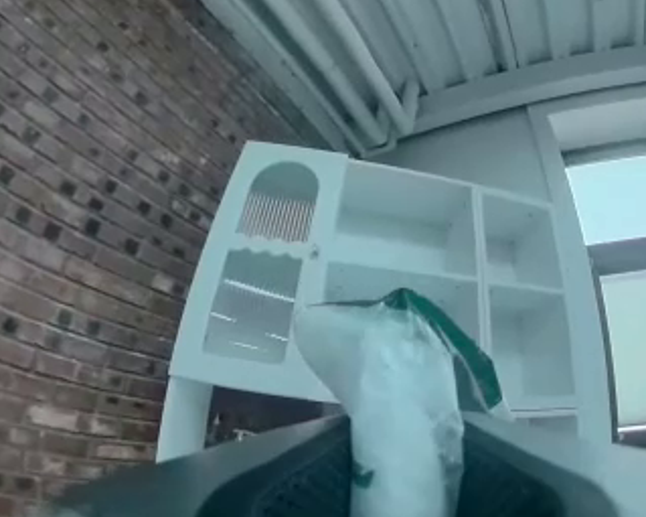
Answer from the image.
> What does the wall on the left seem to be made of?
Brick
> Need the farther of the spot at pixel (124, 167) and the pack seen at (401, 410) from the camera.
The spot at pixel (124, 167)
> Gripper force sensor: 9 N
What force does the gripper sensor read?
9 N
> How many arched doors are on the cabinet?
One
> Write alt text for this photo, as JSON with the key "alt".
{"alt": "A gripper holds a white and green plastic package in front of a pale cabinet with open shelves, beside a brick wall."}
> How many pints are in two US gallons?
There are 16 US pints in two US gallons.
